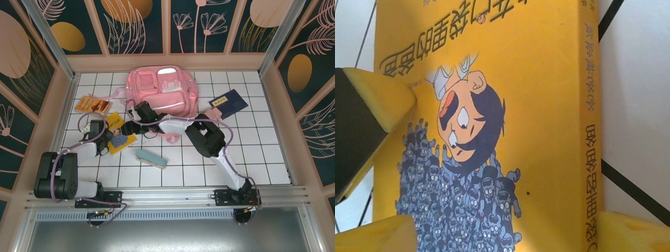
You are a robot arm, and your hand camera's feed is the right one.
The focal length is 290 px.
**Is the gripper going to be short of the yellow book at (504, 51) even after moving 3.2 centimetres in the direction it points? (yes/no)**
yes

**image from the wrist: is it up or down to get on the yellow book at (504, 51)**
up

